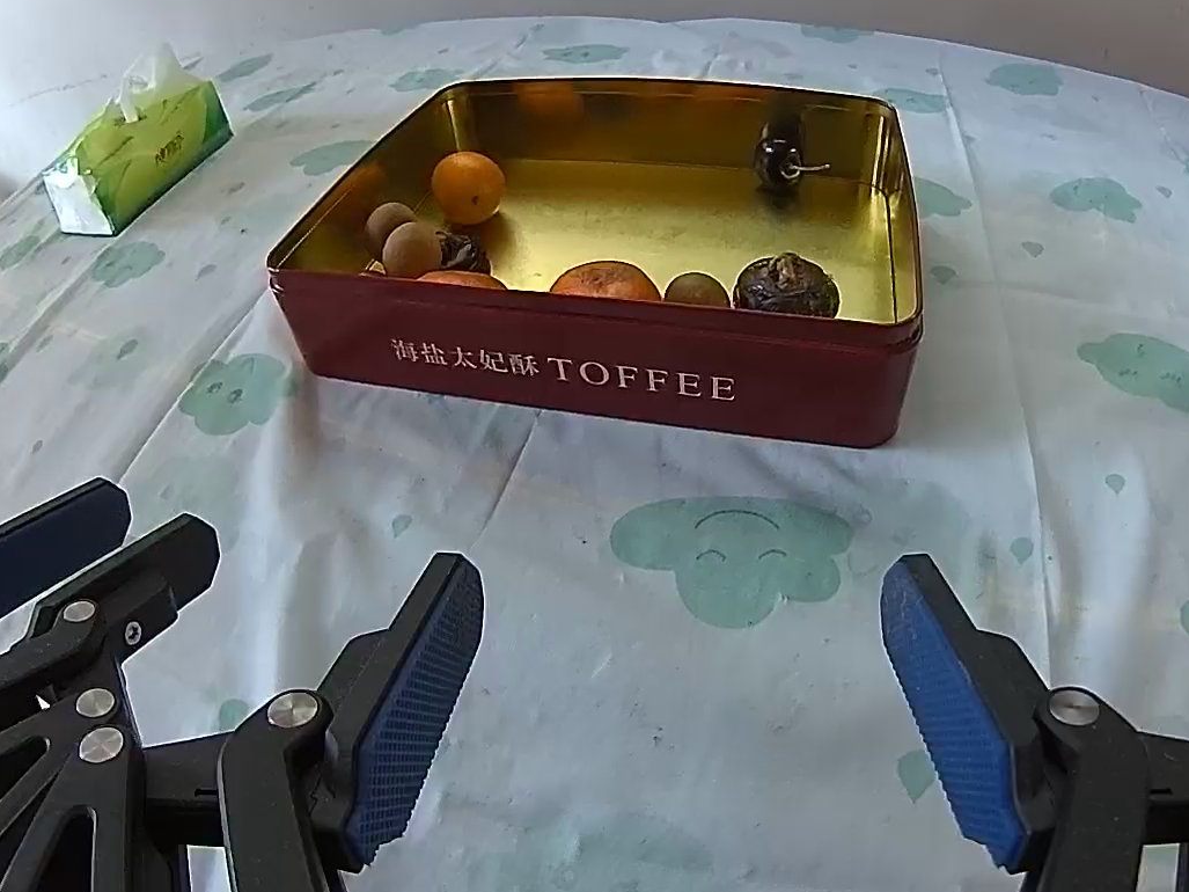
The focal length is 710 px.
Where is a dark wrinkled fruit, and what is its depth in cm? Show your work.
Position in the image: (790, 286)
Endpoints: (738, 277), (837, 288)
Size in pixels = √((837 - 738)² + (288 - 277)²) = 100 px
Real size ≈ 3.7 cm
Distance = focal length × real size / size in pixels = 710 × 3.7 / 100 = 26.3 cm
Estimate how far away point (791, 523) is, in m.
0.21
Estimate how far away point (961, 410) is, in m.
0.24
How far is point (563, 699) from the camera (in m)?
0.17
